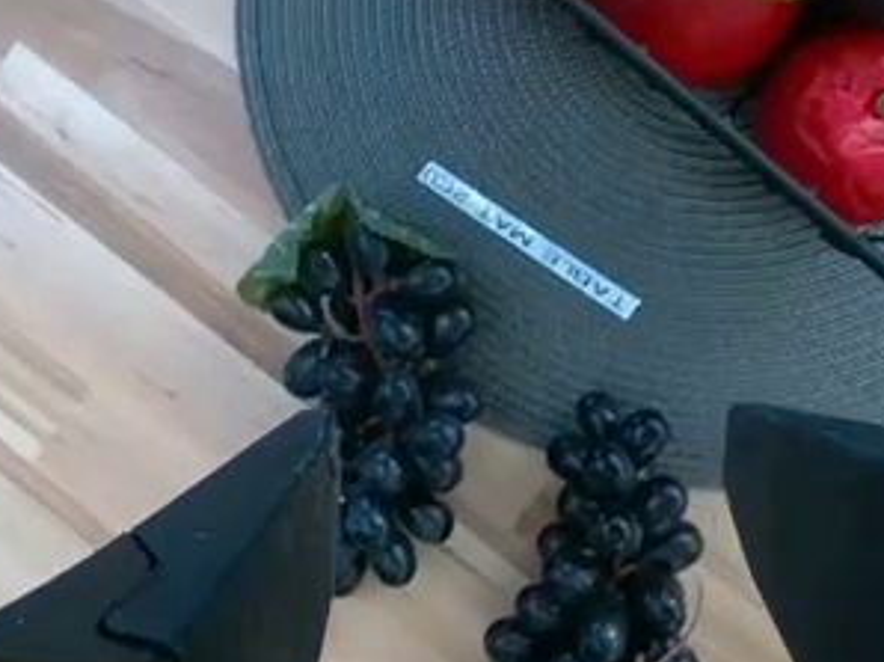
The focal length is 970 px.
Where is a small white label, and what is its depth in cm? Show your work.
Location: (526, 238)
Edge pixels: (420, 169), (632, 311)
Apparent size = sqrt((632 - 420)^2 + (311 - 169)^2) = 255 px
Physical size ≈ 10.0 cm
Distance = focal length * physical size / apparent size = 970 * 10.0 / 255 = 38.0 cm
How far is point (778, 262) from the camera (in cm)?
37.1
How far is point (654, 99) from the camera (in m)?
0.378
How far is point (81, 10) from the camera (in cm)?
39.7
